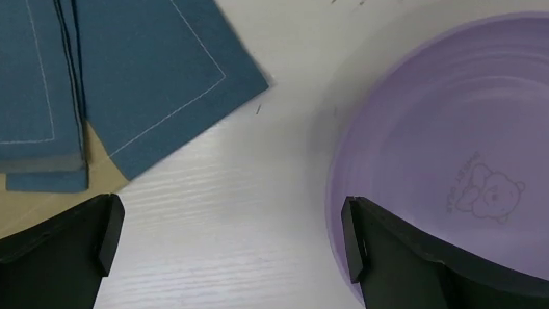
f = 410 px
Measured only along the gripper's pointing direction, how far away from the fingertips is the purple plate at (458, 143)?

0.078 metres

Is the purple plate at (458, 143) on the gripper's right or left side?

right

